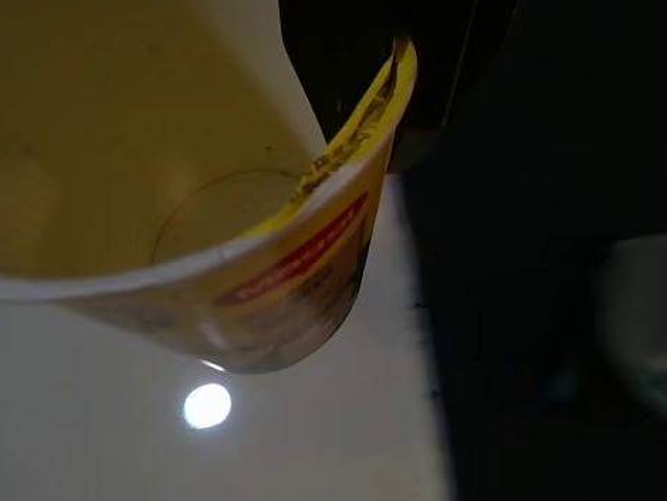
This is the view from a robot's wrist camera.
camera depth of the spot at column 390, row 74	0.06 m
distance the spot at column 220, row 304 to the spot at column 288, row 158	0.09 m
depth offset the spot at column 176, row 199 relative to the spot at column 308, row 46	0.06 m
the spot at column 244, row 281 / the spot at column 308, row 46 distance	0.03 m
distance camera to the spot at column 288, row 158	0.15 m
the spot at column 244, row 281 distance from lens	0.06 m
